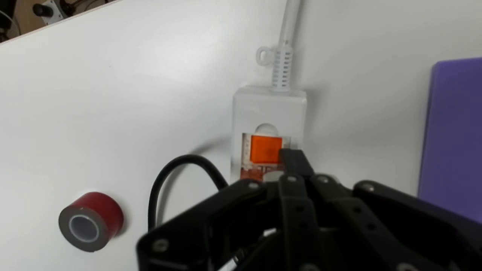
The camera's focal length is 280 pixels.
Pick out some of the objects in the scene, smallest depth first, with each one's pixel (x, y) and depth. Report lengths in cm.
white power strip: [265, 121], 17.9 cm
purple rectangular board: [450, 179], 21.4 cm
red tape roll: [91, 221], 25.0 cm

